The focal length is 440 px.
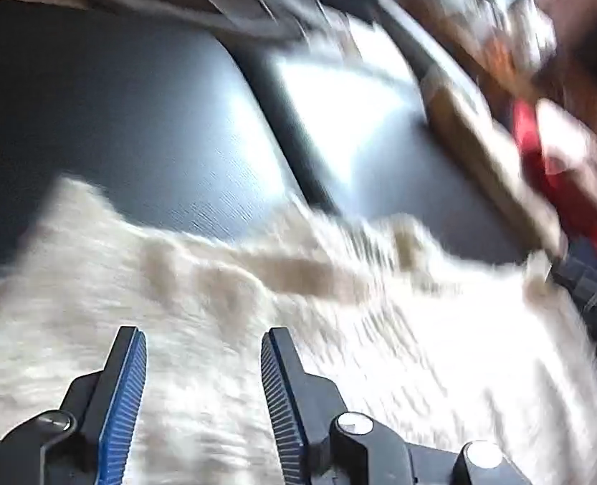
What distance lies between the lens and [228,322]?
0.666ft

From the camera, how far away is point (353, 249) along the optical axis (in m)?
0.28

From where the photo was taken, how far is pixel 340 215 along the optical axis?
0.996 feet

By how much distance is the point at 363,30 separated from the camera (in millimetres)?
883

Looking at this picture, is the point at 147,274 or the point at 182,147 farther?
the point at 182,147

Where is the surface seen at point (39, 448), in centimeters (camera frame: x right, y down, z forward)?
(-4.4, 3.9, 6.4)

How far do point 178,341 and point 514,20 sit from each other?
5.361 ft

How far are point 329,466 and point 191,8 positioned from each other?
646 millimetres

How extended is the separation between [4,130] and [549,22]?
1.90 meters

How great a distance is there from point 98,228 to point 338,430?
16.2 cm

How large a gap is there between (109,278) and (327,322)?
0.12 meters

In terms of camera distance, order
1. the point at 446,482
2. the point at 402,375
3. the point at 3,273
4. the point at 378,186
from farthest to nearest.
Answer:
1. the point at 378,186
2. the point at 402,375
3. the point at 3,273
4. the point at 446,482

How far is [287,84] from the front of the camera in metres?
0.39

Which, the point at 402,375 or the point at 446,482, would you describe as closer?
the point at 446,482

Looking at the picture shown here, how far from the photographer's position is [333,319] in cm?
23.9

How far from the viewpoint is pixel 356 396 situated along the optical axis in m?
0.21

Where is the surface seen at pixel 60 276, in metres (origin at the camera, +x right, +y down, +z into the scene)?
(-0.102, 0.016, 0.172)

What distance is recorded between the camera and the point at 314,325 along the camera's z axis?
22.9cm

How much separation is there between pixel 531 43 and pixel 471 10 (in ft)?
0.99

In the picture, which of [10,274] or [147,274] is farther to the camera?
[147,274]

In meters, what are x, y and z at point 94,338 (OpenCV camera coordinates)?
(-0.081, 0.040, 0.163)

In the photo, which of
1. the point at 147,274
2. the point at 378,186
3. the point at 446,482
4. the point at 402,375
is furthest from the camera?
the point at 378,186

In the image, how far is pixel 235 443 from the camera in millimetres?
168
